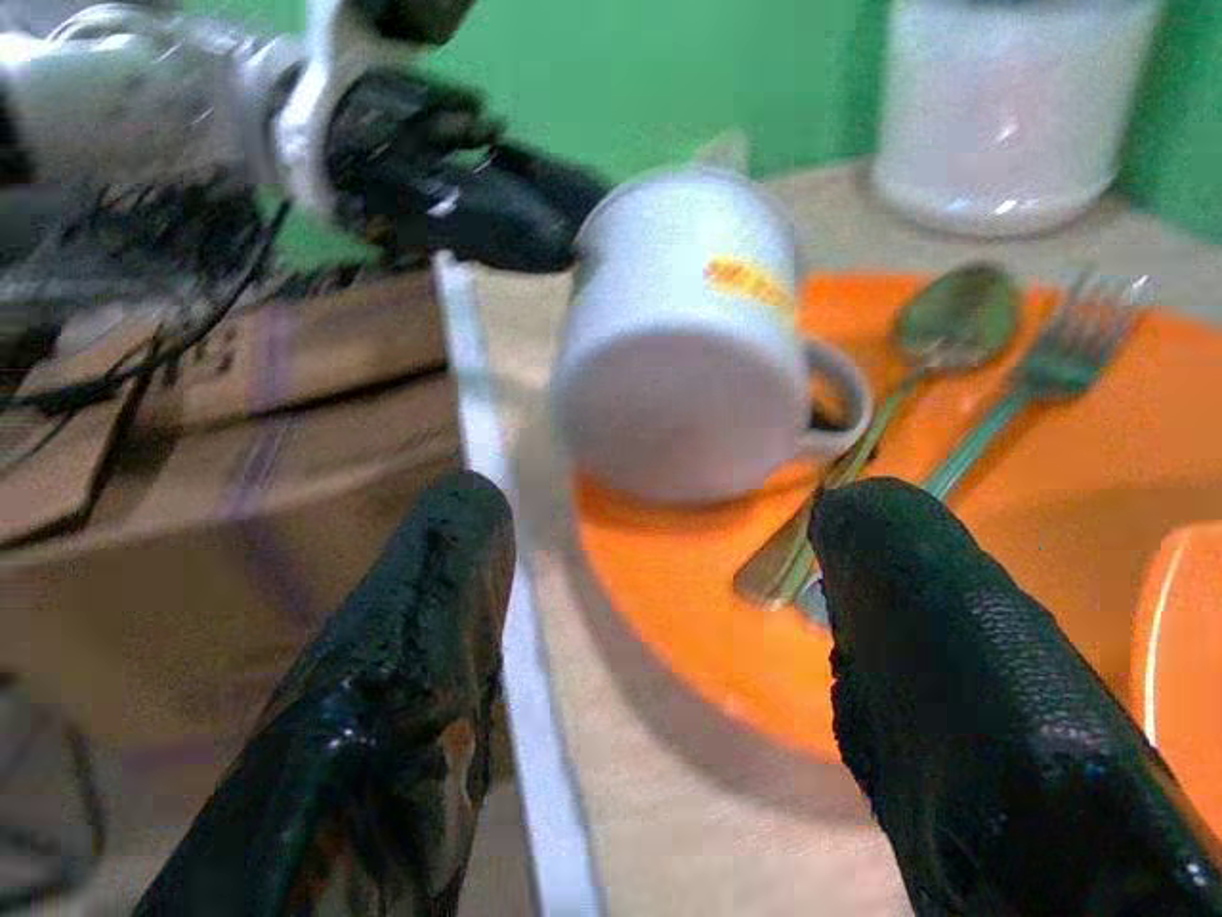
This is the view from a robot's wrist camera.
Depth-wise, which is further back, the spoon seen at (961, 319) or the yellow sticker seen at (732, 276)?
spoon
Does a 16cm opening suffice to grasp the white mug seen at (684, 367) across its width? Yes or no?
Yes.
